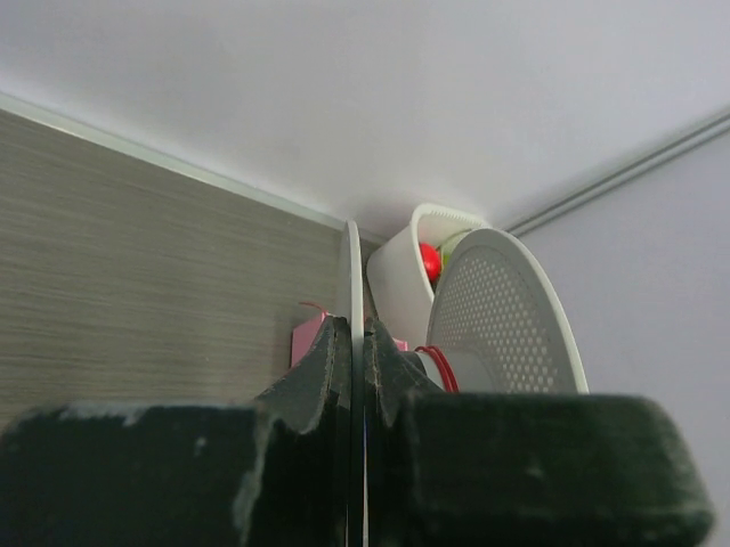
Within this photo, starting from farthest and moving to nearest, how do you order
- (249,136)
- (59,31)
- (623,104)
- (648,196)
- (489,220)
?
(489,220) → (648,196) → (623,104) → (249,136) → (59,31)

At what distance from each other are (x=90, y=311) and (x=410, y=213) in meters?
0.58

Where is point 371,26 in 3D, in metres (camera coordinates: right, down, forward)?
(0.006, -0.288, 0.514)

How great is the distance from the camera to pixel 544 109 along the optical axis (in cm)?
67.9

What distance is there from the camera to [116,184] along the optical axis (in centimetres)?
55.3

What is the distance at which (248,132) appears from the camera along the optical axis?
632 millimetres

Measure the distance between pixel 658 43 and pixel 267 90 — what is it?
0.53 meters

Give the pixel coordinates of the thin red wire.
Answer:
(439, 367)

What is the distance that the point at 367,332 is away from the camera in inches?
5.08

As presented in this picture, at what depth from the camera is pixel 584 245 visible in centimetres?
87.8

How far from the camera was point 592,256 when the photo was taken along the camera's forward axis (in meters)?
0.86

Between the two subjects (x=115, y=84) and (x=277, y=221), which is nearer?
(x=115, y=84)

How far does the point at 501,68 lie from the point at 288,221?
1.288 feet

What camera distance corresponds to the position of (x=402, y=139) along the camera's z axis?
691mm

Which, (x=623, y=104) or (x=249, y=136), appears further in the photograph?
(x=623, y=104)

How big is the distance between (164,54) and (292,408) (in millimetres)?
554

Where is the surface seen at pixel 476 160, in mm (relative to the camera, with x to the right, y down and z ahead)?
(188, -198, 765)

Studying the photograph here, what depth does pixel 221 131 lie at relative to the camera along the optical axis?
622 millimetres
